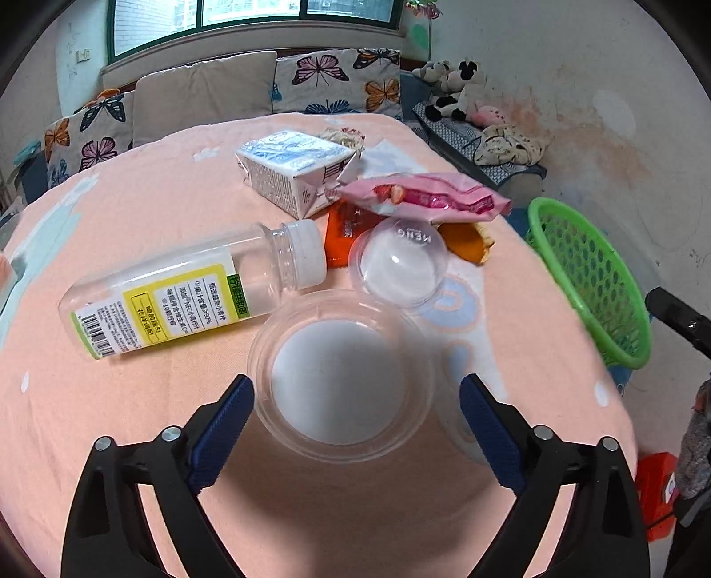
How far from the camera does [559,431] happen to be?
13.3 centimetres

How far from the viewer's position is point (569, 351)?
17.2 cm

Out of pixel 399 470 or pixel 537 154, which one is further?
pixel 537 154

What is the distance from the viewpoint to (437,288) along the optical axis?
0.634 feet

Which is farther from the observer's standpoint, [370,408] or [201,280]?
[370,408]

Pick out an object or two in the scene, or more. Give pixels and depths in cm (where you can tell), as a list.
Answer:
- orange packet (345,231): 19.9 cm
- clear round plastic cup (342,378)
- yellow-green label (191,289): 11.4 cm
- tabletop (111,214)
- pink snack wrapper (422,198): 15.1 cm
- orange peel-like scrap (467,240): 20.1 cm

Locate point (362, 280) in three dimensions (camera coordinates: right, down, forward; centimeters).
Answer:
(0.5, -1.5, 18.4)

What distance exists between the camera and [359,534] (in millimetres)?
96

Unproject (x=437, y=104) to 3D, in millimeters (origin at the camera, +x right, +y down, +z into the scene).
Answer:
(394, -943, 1006)

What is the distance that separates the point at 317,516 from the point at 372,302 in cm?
13.2

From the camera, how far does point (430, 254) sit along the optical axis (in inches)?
7.07

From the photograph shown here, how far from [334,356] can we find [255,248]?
0.073 meters

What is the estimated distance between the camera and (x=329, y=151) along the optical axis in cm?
19.7

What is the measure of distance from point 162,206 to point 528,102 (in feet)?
4.235

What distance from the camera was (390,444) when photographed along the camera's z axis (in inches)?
4.97

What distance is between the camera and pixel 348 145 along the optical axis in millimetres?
238
